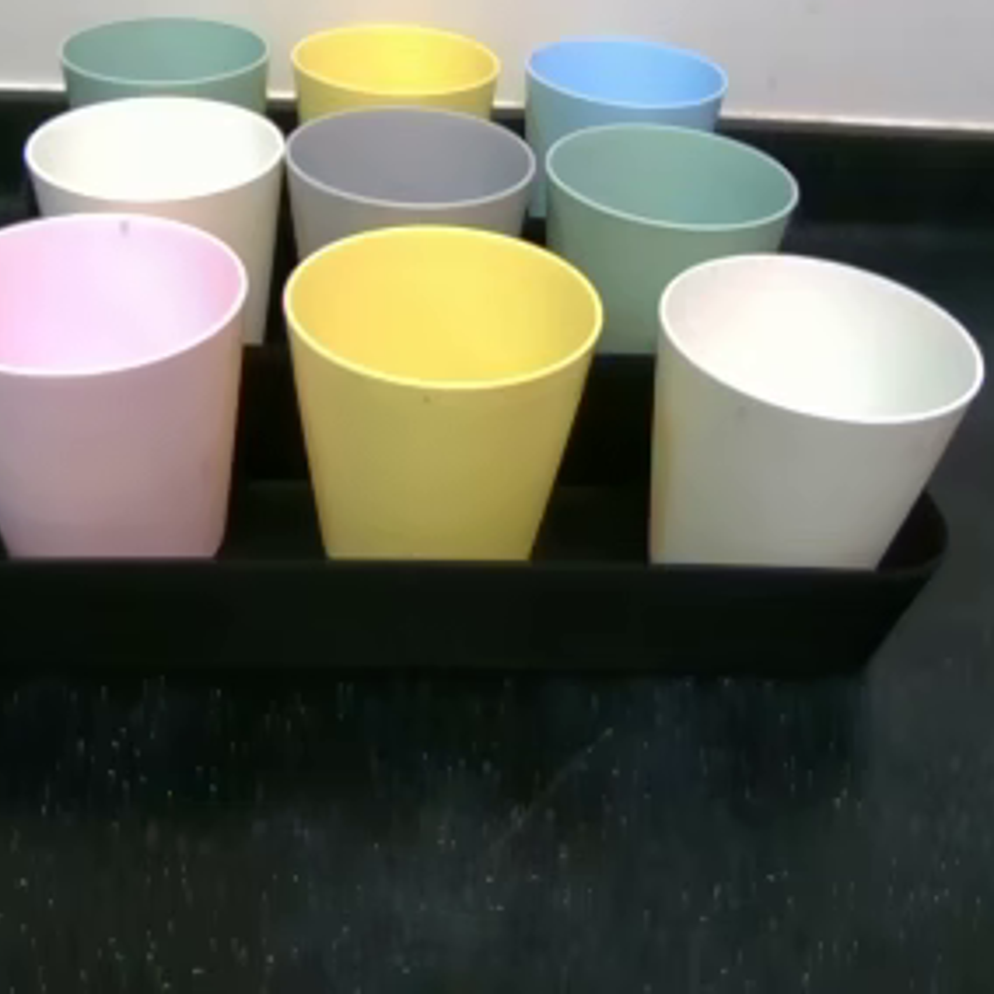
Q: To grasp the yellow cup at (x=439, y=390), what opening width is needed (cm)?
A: 6.6 cm
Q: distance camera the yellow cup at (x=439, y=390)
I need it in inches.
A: 9.6 in
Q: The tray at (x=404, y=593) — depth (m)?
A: 0.267 m
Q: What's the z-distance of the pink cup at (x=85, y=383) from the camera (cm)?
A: 23.6 cm
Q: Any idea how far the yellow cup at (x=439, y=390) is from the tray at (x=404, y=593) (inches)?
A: 2.1 in
